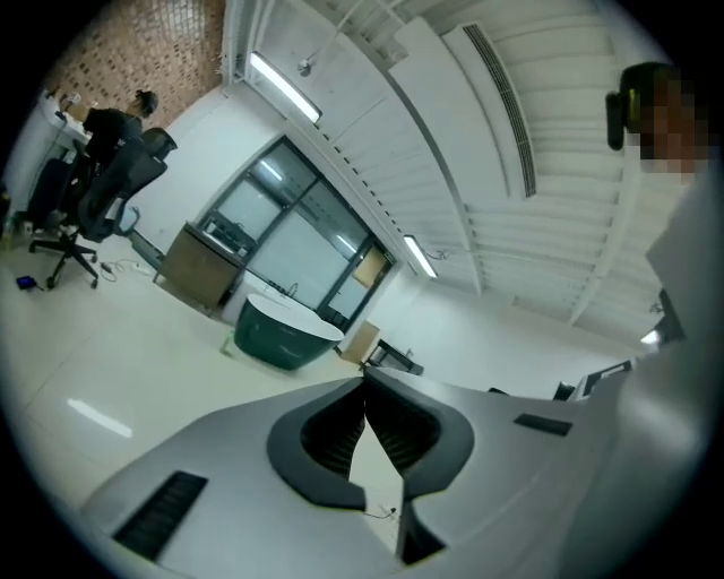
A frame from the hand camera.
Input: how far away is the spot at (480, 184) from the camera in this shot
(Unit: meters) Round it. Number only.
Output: 1.2
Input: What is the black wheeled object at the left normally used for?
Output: Sitting at a desk
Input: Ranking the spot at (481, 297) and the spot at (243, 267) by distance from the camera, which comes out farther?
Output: spot at (481, 297)
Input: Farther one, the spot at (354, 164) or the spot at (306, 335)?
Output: spot at (354, 164)
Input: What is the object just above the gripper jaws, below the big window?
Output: It is a dark green bathtub with a white interior.
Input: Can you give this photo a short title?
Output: Gripper's fisheye view of a bright white room
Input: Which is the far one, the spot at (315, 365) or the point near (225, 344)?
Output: spot at (315, 365)
